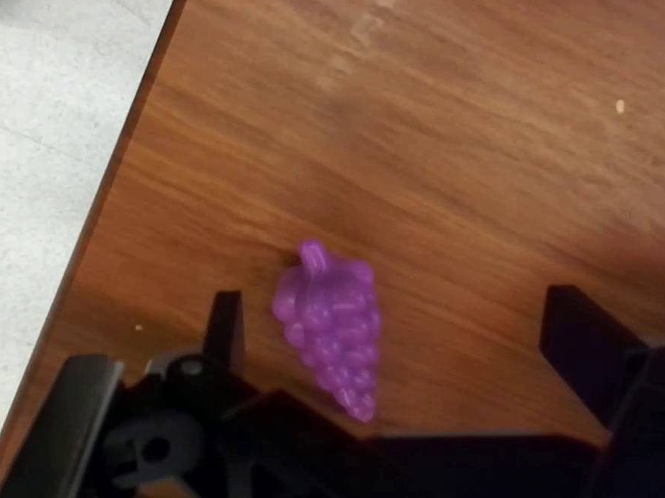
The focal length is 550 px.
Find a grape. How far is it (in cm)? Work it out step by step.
Location: (337, 326)
Edges: (284, 328), (380, 332)
Apparent size = √((380 − 284)² + (332 − 328)²) = 96 px
True size ≈ 3.7 cm
Distance from the camera = focal length × true size / apparent size = 550 × 3.7 / 96 = 21.2 cm
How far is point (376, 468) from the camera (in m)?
0.077
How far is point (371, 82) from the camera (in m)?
0.233
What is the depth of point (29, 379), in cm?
24.0
